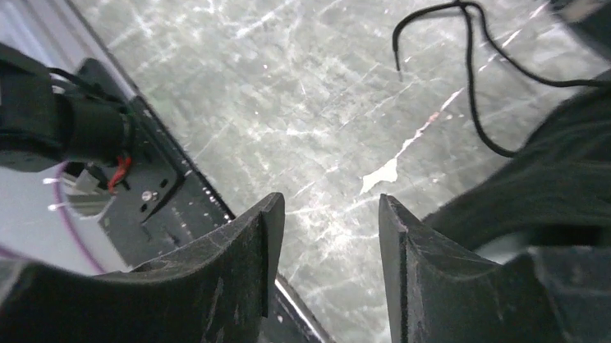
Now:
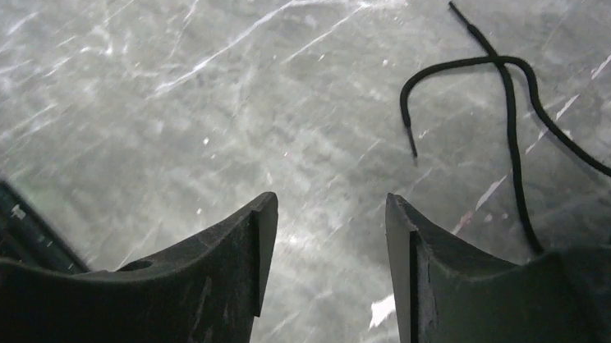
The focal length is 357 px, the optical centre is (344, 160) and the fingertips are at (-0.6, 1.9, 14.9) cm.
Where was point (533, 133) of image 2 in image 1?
[485, 57]
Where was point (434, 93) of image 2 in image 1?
[418, 30]
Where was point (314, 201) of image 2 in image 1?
[331, 105]
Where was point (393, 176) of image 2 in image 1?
[385, 87]
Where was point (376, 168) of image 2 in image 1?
[374, 82]
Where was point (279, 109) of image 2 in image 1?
[314, 44]
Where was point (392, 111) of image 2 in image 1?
[388, 43]
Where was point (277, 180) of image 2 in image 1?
[308, 92]
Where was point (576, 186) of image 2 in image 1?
[513, 95]
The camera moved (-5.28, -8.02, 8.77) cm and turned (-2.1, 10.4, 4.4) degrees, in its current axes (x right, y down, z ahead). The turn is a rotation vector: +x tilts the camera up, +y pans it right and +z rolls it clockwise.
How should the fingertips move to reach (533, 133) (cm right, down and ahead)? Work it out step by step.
Match in image 1: (485, 57)
Lens distortion: small
Corrected for the turn = (485, 57) rotated by (2.1, -10.4, -4.4) degrees = (407, 41)
Disparity in x = 407 − 533 = -126 px
Pixels from centre = 407 − 344 = 63 px
Depth = (focal length × move right − pixels from centre × move ahead) ÷ disparity = (357 × (-5.28) − 63 × 8.77) ÷ (-126) = (-1884.96 − 552.51) ÷ (-126) = -2437.47 ÷ (-126) = 19.3 cm
Right of the camera = (x − centre x) × depth ÷ focal length = (533 − 344) × 19.3 ÷ 357 = 10.2 cm
Down from the camera = (y − centre y) × depth ÷ focal length = (133 − 160) × 19.3 ÷ 357 = -1.5 cm
From the fingertips = (right, down, depth) − fingertips = (10.2, -1.5, 19.3) − (-0.6, 1.9, 14.9) = (10.8, -3.4, 4.4) cm
Is that point where the fingertips would close? no
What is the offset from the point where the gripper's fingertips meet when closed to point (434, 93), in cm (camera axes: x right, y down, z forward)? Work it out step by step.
Match in image 1: (418, 30)
Lens distortion: small
Corrected for the turn = (418, 30) rotated by (2.1, -10.4, -4.4) degrees = (342, 15)
Disparity in x = 342 − 434 = -92 px
Pixels from centre = 342 − 344 = -2 px
Depth = (focal length × move right − pixels from centre × move ahead) ÷ disparity = (357 × (-5.28) − (-2) × 8.77) ÷ (-92) = (-1884.96 − (-17.54)) ÷ (-92) = -1867.42 ÷ (-92) = 20.3 cm
Right of the camera = (x − centre x) × depth ÷ focal length = (434 − 344) × 20.3 ÷ 357 = 5.1 cm
Down from the camera = (y − centre y) × depth ÷ focal length = (93 − 160) × 20.3 ÷ 357 = -3.8 cm
From the fingertips = (right, down, depth) − fingertips = (5.1, -3.8, 20.3) − (-0.6, 1.9, 14.9) = (5.7, -5.7, 5.4) cm
Is that point where the fingertips would close? no
